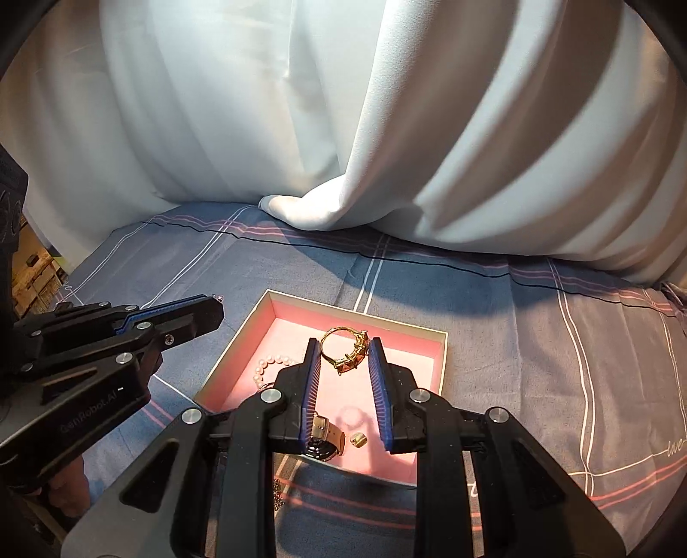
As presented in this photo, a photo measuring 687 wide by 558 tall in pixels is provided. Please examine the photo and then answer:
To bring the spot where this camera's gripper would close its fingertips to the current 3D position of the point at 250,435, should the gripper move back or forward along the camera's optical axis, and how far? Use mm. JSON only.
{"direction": "back", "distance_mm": 69}

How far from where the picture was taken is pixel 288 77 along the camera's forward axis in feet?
0.970

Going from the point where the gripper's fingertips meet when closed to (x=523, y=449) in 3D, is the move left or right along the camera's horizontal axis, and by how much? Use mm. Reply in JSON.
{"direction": "right", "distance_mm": 50}

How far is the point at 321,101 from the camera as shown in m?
0.314

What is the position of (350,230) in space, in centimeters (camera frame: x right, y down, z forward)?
(1.4, -7.9, 44.0)

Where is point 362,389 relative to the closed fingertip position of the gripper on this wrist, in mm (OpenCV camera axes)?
(19, 75, 119)

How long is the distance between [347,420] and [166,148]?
546mm

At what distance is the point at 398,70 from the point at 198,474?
0.232 m

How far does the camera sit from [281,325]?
30.8cm

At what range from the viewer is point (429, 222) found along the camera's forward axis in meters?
0.298

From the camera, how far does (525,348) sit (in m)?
0.250

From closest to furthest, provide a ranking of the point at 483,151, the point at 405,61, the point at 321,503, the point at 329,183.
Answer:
the point at 405,61, the point at 321,503, the point at 483,151, the point at 329,183

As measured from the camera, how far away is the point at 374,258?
38.9 centimetres

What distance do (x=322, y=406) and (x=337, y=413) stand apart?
0.053 feet

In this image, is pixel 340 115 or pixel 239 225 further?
pixel 239 225

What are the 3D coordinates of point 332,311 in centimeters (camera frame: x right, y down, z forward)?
(-1.0, 3.5, 27.2)

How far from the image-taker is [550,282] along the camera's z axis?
0.321 m

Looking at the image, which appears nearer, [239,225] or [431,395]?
[431,395]

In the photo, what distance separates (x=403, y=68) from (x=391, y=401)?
198mm

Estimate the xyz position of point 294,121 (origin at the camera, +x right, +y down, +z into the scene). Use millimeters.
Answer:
(-75, -245, 359)

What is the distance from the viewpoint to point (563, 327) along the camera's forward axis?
261 mm

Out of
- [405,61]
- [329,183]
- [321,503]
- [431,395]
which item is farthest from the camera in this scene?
[329,183]

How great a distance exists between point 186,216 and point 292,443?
2.032 ft

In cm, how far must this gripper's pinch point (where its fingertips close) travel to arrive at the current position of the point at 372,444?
14.0

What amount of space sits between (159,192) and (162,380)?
21.20 inches

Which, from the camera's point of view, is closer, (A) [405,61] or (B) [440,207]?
(A) [405,61]

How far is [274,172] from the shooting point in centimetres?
42.8
